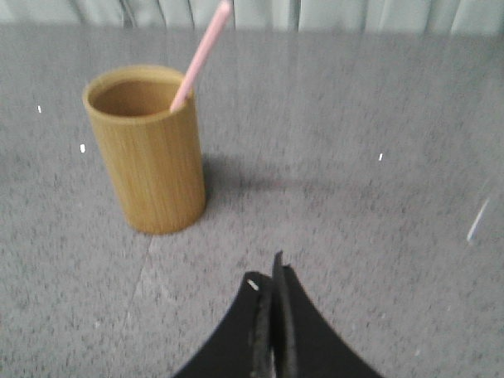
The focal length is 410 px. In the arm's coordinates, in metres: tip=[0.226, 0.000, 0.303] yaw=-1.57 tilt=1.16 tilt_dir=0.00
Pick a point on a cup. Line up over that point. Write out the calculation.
Cup: pixel (150, 148)
Where the gripper would land: below the image
Offset right in the image ≈ -0.090 m
Offset up in the image ≈ 0.181 m
Image right, in the arm's axes = (cos(yaw), sin(yaw)) = (cos(-1.57), sin(-1.57)) = (0.001, -1.000)
Image up, in the arm's axes = (-sin(yaw), cos(yaw)) = (1.000, 0.001)
Move = offset right × image right + offset up × image up = -0.090 × (0.001, -1.000) + 0.181 × (1.000, 0.001) = (0.181, 0.090) m
New position = tip + move = (0.226, 0.000) + (0.181, 0.090) = (0.407, 0.090) m
Distance to move = √(0.181² + 0.090²) = 0.202 m
Already lined up (within 0.02 m)? 0.202 ≥ 0.02, so no
